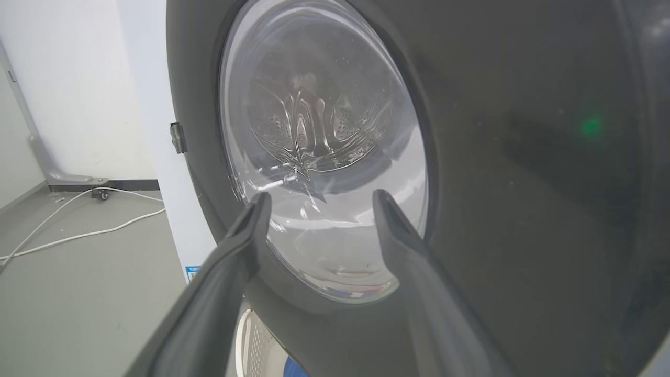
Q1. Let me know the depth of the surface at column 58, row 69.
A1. 79.4 cm

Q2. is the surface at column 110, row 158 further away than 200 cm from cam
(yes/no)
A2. No

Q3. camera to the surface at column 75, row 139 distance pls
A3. 91.2 cm

